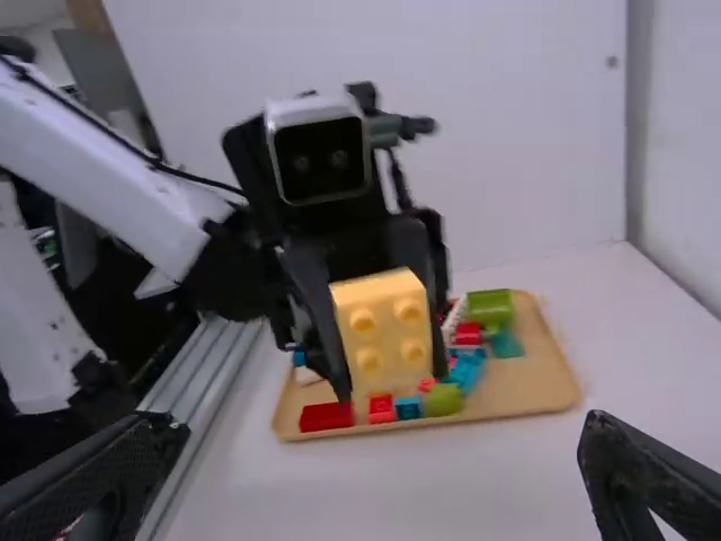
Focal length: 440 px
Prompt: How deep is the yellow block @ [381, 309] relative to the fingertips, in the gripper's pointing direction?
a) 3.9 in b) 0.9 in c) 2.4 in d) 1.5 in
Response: c

